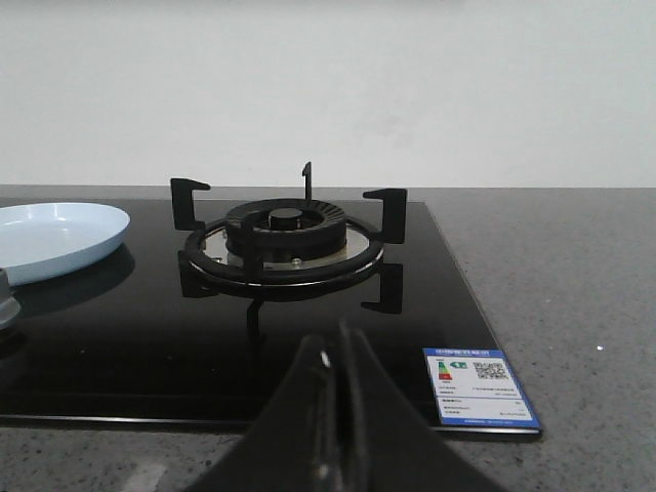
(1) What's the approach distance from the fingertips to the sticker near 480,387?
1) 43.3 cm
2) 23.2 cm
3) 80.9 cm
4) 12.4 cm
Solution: 4)
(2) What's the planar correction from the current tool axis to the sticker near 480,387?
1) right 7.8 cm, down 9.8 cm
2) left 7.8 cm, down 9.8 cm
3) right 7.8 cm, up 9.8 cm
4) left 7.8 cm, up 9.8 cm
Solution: 1)
